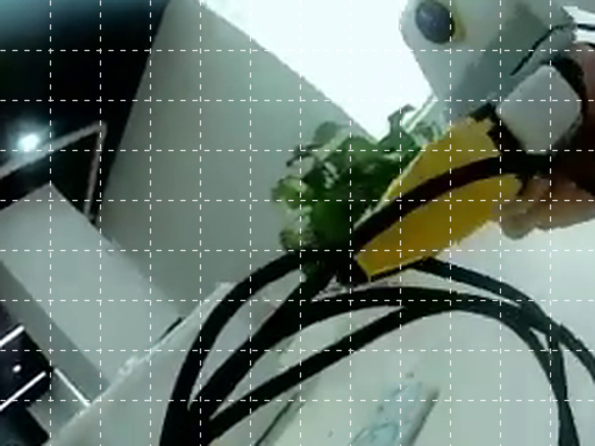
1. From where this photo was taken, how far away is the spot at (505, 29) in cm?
16.9 centimetres
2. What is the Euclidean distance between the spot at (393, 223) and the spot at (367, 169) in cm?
74.5 centimetres
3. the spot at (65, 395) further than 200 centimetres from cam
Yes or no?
Yes
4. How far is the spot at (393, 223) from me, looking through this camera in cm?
11.7 centimetres
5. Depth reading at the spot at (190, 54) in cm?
294.5 centimetres
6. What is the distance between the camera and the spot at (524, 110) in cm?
12.6 centimetres
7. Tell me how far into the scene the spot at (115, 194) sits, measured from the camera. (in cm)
409.6 centimetres
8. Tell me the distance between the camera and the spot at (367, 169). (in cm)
84.8 centimetres
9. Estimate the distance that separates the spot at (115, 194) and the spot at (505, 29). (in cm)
433.2 centimetres
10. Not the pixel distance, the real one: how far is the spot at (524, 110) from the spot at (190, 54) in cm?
313.2 centimetres
